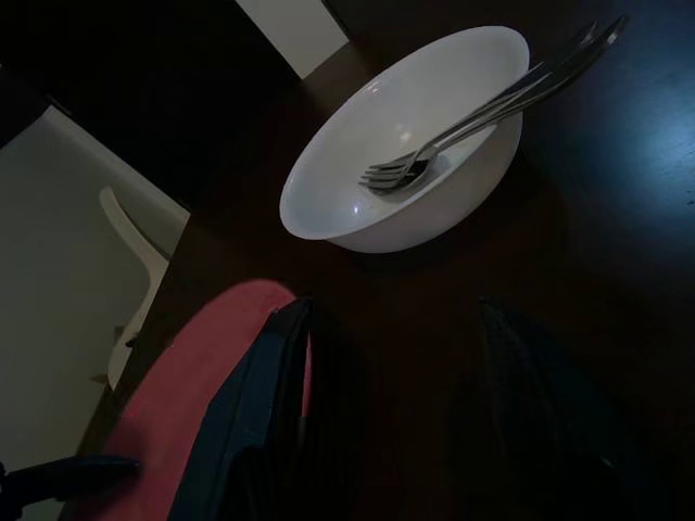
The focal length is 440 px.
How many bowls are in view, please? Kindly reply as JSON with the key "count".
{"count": 1}
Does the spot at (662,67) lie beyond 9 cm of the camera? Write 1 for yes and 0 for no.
1
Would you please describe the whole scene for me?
In a dimly lit room, a white bowl with metal cutlery, including a fork, leaning in it sits on a dark, shiny tabletop. A flat pinkish-red object with a rounded edge lies nearby, partly hidden by the dark gripper fingers. Beyond the table edge there is a pale surface with a curved, light-coloured object.
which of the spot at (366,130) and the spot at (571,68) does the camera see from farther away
spot at (366,130)
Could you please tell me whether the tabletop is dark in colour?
Yes, it is dark.
